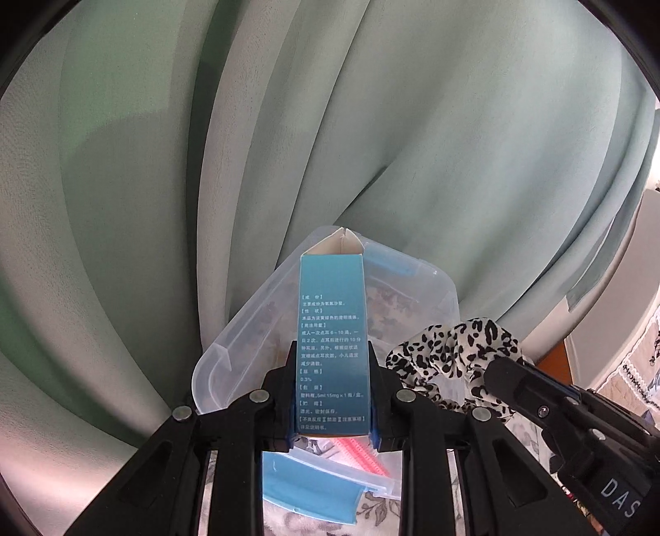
Input: is the blue medicine box thinner than 10 millimetres across
A. Yes
B. No
Output: B
Input: From the camera, how far is the blue medicine box?
A. 78 millimetres
B. 39 millimetres
Output: A
